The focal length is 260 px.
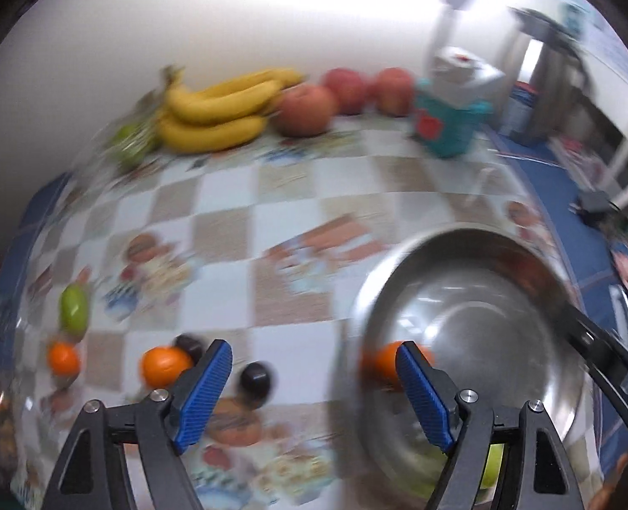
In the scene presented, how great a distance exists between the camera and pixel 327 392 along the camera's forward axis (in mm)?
164

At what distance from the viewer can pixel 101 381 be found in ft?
0.535

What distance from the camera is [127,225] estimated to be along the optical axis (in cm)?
25.3

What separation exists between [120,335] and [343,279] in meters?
0.218

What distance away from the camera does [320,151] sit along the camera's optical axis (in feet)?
0.942

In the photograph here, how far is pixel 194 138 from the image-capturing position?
0.285 meters

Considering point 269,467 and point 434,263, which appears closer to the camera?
point 269,467

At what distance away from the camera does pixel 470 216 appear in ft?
0.767

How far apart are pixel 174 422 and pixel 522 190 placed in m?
0.404

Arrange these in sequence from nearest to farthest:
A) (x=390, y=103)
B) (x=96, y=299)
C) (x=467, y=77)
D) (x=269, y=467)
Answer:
(x=269, y=467) → (x=467, y=77) → (x=96, y=299) → (x=390, y=103)

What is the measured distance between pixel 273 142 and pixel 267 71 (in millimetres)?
113

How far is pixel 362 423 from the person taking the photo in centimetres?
12.6

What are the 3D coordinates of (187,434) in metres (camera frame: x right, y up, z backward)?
(-0.038, -0.053, -0.057)

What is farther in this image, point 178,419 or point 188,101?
point 188,101

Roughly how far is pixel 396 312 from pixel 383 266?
3.9cm

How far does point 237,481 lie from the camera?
0.128 metres

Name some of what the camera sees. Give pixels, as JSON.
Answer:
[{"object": "green fruit", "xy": [74, 309]}]

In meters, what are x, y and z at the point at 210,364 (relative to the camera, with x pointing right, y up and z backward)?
(-0.040, -0.041, -0.086)
